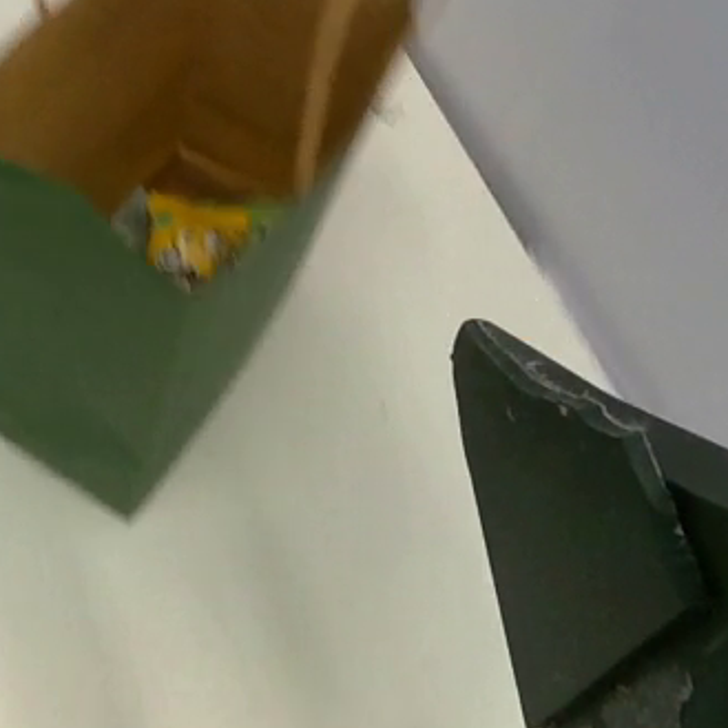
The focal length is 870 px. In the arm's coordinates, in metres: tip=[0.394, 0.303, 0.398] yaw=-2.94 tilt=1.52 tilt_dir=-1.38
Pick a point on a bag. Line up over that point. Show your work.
Bag: at (125, 297)
Spot straight below the gripper: (88, 693)
Error right in the image ~ -0.011 m, ignoring height (the point only appears right of the landing spot because of the viewpoint)
Error up in the image ~ 0.093 m
Image right, in the arm's axes = (cos(yaw), sin(yaw)) = (cos(-2.94), sin(-2.94)) = (-0.980, -0.200)
Image up, in the arm's axes = (-sin(yaw), cos(yaw)) = (0.200, -0.980)
Move = error right * image right + error up * image up = -0.011 * (-0.980, -0.200) + 0.093 * (0.200, -0.980) = (0.029, -0.089) m
Goal = tip + move = (0.394, 0.303) + (0.029, -0.089) = (0.423, 0.214) m
Length of the move = sqrt(0.029**2 + (-0.089)**2) = 0.094 m
Lined up to begin with (within 0.02 m)? 0.094 >= 0.02, so no
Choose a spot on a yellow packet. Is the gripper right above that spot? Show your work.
Yellow packet: at (193, 233)
Spot straight below the gripper: (88, 693)
Error right in the image ~ 0.034 m
Error up in the image ~ 0.257 m
Image right, in the arm's axes = (cos(yaw), sin(yaw)) = (cos(-2.94), sin(-2.94)) = (-0.980, -0.200)
Image up, in the arm's axes = (-sin(yaw), cos(yaw)) = (0.200, -0.980)
Move = error right * image right + error up * image up = 0.034 * (-0.980, -0.200) + 0.257 * (0.200, -0.980) = (0.018, -0.259) m
Goal = tip + move = (0.394, 0.303) + (0.018, -0.259) = (0.412, 0.044) m
Length of the move = sqrt(0.018**2 + (-0.259)**2) = 0.260 m
Lined up (within 0.02 m)? 0.260 >= 0.02, so no
